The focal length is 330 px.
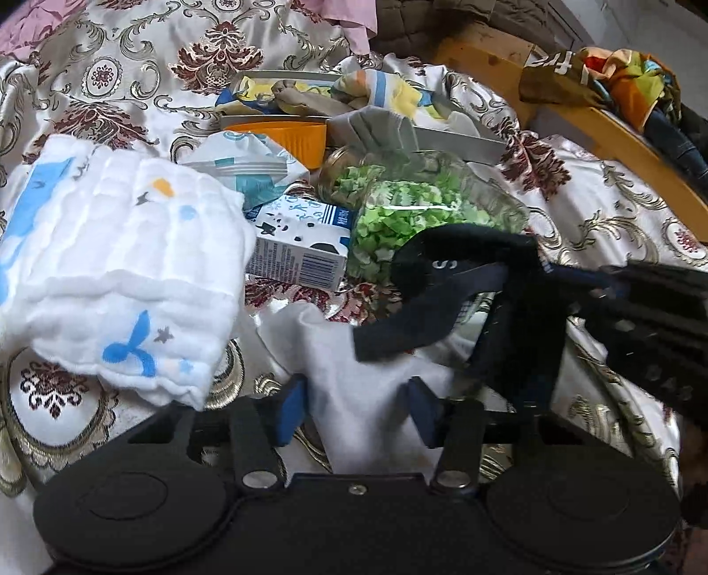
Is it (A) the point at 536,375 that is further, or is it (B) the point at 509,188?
(B) the point at 509,188

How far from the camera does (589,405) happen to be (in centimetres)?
18.7

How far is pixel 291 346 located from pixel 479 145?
0.358 m

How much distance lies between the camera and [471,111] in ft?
1.575

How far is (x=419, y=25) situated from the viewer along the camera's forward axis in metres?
0.576

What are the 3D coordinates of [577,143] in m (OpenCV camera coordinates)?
(0.397, -0.293, 0.449)

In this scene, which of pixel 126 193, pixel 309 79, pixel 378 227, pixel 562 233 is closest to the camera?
pixel 126 193

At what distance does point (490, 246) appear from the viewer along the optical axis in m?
0.154

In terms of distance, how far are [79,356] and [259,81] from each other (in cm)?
52.8

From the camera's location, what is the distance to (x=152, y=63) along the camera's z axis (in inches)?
12.77

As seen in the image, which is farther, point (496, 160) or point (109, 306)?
point (496, 160)

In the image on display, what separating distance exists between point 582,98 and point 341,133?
19.19 inches

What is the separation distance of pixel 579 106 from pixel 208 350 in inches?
26.19

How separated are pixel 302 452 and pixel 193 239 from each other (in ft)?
0.301

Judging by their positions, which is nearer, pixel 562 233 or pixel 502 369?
pixel 502 369

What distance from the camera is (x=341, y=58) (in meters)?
0.540

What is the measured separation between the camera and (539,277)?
0.456ft

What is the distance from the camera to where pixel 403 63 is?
1.833 feet

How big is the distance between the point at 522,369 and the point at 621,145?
531 millimetres

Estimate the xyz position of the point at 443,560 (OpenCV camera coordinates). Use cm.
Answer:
(1.3, 4.0, 3.9)

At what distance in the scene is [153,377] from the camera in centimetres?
8.6

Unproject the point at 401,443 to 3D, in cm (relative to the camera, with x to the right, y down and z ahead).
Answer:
(1.8, 5.6, 12.5)

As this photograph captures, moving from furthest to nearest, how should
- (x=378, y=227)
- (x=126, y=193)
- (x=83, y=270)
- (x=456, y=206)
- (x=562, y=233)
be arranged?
(x=562, y=233), (x=456, y=206), (x=378, y=227), (x=126, y=193), (x=83, y=270)
